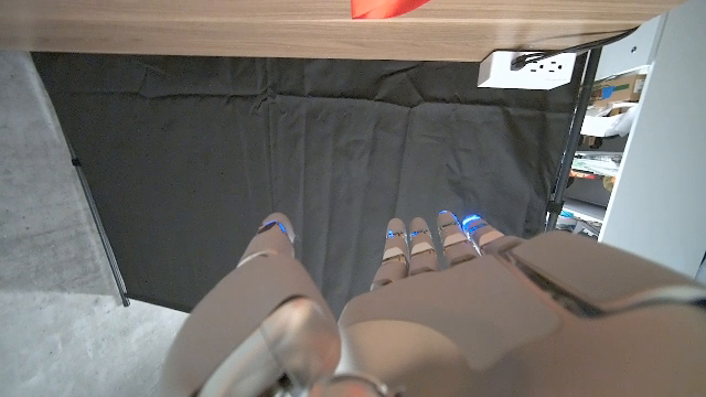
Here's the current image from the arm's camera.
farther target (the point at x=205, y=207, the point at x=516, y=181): the point at x=205, y=207
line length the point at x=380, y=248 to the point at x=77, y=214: 111.9 cm
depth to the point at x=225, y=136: 74.5 cm
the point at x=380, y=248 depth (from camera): 76.0 cm
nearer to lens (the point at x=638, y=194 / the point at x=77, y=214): the point at x=77, y=214
